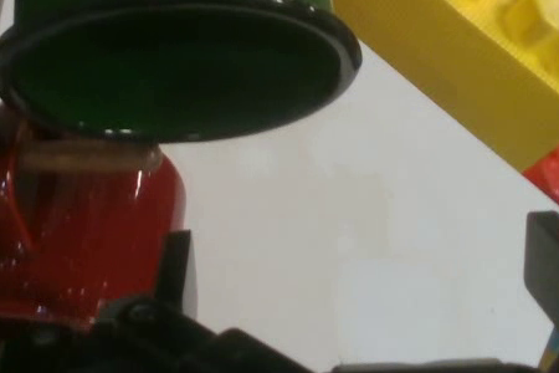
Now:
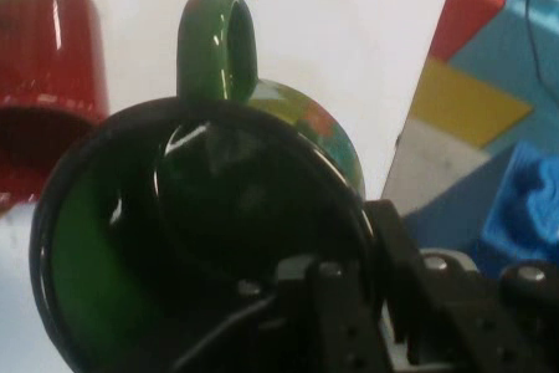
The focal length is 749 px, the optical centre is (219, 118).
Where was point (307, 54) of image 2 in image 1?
[410, 299]
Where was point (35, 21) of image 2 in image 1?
[111, 200]
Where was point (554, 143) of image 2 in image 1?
out of view
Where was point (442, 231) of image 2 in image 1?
out of view
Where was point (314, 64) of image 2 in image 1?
[417, 314]
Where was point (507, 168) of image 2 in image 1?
out of view
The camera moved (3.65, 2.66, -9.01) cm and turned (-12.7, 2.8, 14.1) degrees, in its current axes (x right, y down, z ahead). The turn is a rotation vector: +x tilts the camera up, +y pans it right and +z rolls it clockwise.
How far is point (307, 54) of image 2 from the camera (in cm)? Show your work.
Match in image 1: (410, 299)
Lens distortion: small
Corrected for the turn = (410, 299) rotated by (12.7, -2.8, -14.1) degrees = (385, 85)
Shift in x = 385 − 307 = 78 px
Pixels from centre = 385 − 219 = 166 px
Depth = (focal length × move right − pixels from centre × move ahead) ÷ shift = (749 × 3.65 − 166 × (-9.01)) ÷ 78 = (2733.85 − (-1495.66)) ÷ 78 = 4229.51 ÷ 78 = 54.2 cm
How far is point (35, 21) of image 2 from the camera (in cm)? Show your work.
Match in image 1: (111, 200)
Lens distortion: small
Corrected for the turn = (111, 200) rotated by (12.7, -2.8, -14.1) degrees = (77, 64)
Shift in y = 64 − 21 = 43 px
Pixels from centre = 64 − 118 = -54 px
Depth = (focal length × move down − pixels from centre × move ahead) ÷ shift = (749 × 2.66 − (-54) × (-9.01)) ÷ 43 = (1992.34 − 486.54) ÷ 43 = 1505.8 ÷ 43 = 35.0 cm
